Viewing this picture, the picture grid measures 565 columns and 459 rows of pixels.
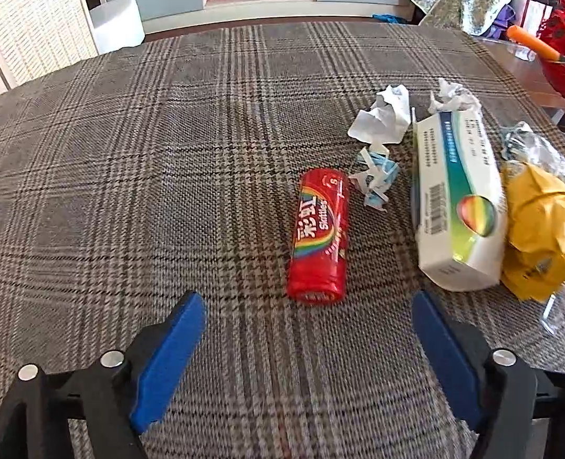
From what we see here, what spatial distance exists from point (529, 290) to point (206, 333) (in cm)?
21.0

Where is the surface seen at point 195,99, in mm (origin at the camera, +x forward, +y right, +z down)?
(314, -94, -135)

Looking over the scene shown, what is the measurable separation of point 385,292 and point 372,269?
1.9cm

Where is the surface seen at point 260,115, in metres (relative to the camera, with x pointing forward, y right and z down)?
(0.295, -0.022, -0.108)

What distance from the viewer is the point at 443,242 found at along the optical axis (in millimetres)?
160

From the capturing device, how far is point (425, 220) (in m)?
0.181

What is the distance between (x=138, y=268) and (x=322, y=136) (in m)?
0.189

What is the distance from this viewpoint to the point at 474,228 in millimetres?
158

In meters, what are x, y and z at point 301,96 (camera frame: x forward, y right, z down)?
(0.310, 0.018, -0.134)

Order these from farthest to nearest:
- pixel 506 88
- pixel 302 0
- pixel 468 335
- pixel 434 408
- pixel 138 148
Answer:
1. pixel 302 0
2. pixel 506 88
3. pixel 138 148
4. pixel 434 408
5. pixel 468 335

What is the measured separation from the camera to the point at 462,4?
0.990 m

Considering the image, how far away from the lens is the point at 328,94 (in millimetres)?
311

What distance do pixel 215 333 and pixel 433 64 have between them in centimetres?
39.8

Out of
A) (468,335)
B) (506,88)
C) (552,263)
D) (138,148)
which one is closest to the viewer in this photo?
(468,335)

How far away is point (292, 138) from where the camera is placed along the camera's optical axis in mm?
279

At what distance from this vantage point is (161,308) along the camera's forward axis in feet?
0.663

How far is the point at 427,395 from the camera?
16.7 centimetres

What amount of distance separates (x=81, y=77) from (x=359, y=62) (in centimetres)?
39.1

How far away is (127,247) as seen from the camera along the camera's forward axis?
0.748ft

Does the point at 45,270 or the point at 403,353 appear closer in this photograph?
the point at 403,353

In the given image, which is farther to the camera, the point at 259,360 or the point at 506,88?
the point at 506,88

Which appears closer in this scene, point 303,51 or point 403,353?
point 403,353

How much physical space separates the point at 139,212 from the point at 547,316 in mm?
333
